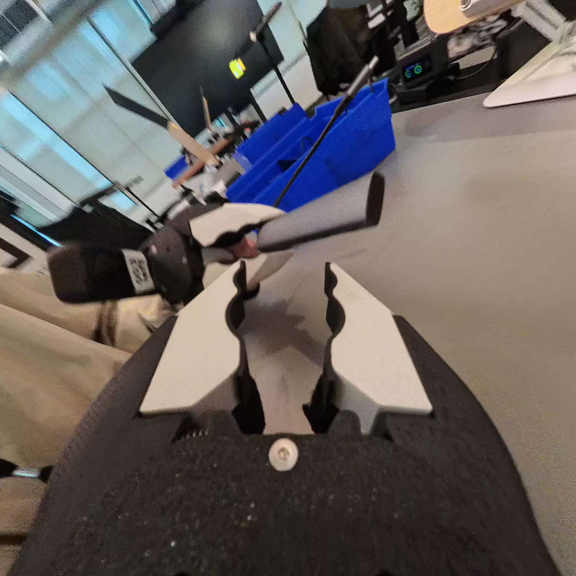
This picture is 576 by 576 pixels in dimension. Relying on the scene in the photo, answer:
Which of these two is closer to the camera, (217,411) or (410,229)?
(217,411)

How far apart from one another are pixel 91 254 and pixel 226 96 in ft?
13.307

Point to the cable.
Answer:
[311, 149]

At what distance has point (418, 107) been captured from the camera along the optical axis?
48.5 centimetres

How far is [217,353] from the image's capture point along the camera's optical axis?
0.077m

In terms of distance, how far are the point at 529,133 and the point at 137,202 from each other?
5.327 meters

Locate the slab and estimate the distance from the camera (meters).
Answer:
[321, 223], 0.121 meters

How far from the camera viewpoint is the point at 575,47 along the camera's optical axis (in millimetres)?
313

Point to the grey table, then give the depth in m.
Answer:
(467, 249), 0.228 m

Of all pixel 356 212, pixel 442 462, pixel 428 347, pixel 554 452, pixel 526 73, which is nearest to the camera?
pixel 442 462

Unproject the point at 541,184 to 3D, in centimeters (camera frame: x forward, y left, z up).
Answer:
(22.7, -23.9, 9.7)

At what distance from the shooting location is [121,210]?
14.347 ft

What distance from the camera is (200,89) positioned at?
121.56 inches

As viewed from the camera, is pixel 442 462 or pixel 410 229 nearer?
pixel 442 462

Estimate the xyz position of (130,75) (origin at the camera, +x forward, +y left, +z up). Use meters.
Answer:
(3.853, 2.509, 3.393)

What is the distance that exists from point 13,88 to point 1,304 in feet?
18.043

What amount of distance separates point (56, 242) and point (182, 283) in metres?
1.242

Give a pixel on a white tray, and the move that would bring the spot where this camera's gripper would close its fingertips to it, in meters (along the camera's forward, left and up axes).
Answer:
[536, 84], offset (0.164, -0.326, 0.251)

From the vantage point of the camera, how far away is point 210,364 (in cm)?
7.3

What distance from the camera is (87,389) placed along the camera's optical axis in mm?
311

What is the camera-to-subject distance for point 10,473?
229 mm
